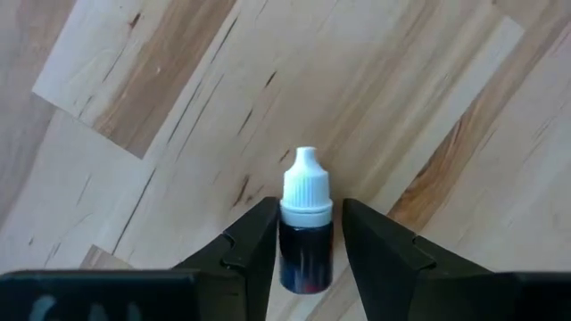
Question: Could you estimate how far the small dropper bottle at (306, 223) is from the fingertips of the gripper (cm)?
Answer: Approximately 2.0 cm.

